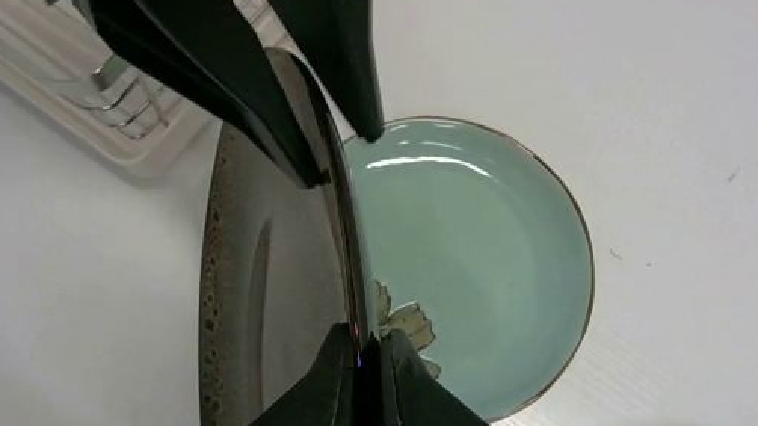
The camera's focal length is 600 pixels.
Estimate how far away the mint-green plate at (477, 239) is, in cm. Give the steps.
True size ≈ 19.3 cm
Edge pixels: (452, 119), (510, 413)
Size in the image = √((510 − 452)² + (413 − 119)²) = 300 px
Distance from the camera = focal length × true size / size in the image = 600 × 19.3 / 300 = 38.6 cm
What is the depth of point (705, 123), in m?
0.415
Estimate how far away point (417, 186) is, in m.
0.395
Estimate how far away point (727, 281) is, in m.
0.387
